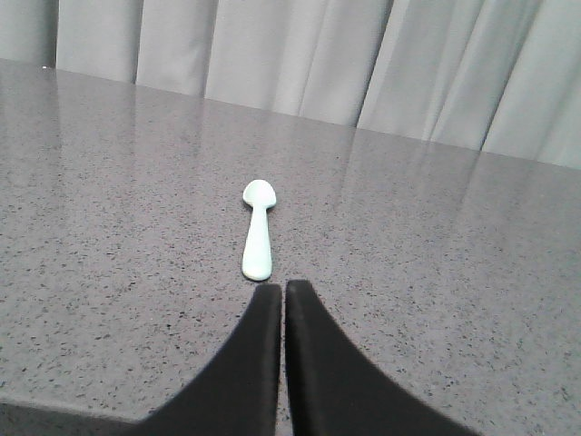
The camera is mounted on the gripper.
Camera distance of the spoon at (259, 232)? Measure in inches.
Approximately 14.4 in.
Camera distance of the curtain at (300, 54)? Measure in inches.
Approximately 30.0 in.
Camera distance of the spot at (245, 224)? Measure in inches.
Approximately 15.4 in.
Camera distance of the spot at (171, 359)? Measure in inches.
Approximately 9.6 in.
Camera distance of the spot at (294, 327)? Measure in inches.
Approximately 3.8 in.
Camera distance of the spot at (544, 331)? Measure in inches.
Approximately 13.0 in.
